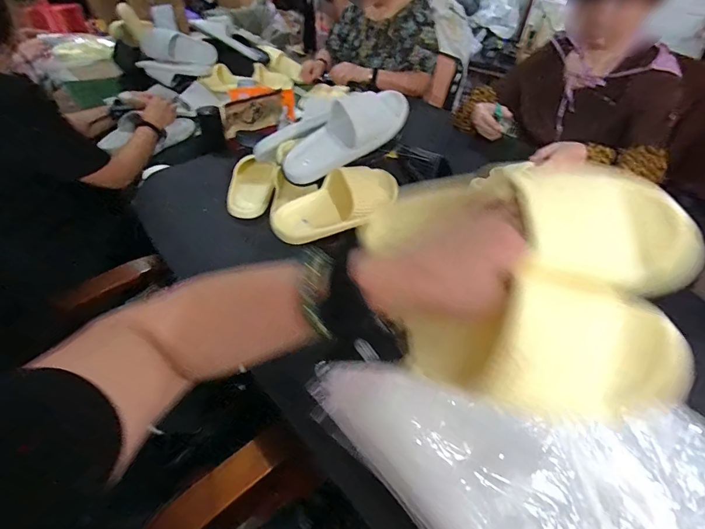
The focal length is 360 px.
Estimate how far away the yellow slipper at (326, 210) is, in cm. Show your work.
Edges: (272, 232), (396, 179)
Actual span across the view ≈ 26.0 cm
Apparent span = √((396 - 272)² + (232 - 179)²) = 135 px
Depth = focal length · actual span / apparent span = 360 · 26.0 / 135 = 69.3 cm
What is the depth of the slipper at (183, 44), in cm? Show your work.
Edges: (139, 42), (217, 58)
Actual span across the view ≈ 30.7 cm
Apparent span = √((217 - 139)² + (58 - 42)²) = 80 px
Depth = focal length · actual span / apparent span = 360 · 30.7 / 80 = 138.2 cm
